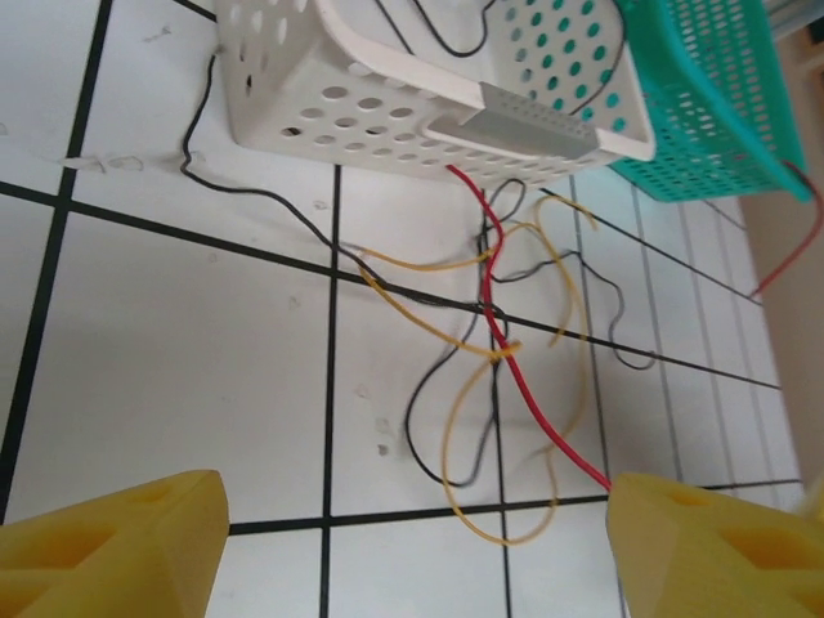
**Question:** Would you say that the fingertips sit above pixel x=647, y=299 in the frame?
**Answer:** No.

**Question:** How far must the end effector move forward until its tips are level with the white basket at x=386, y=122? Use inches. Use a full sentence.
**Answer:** The axial distance from the jaws to the white basket at x=386, y=122 is 5.4 inches.

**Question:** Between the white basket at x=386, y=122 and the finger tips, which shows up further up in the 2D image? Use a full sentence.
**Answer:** In the 2D image, the white basket at x=386, y=122 appears further up.

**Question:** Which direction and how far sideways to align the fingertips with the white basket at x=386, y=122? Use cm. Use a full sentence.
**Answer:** The off-center distance of the white basket at x=386, y=122 from the gripper centerline is 1.1 centimetres to the left.

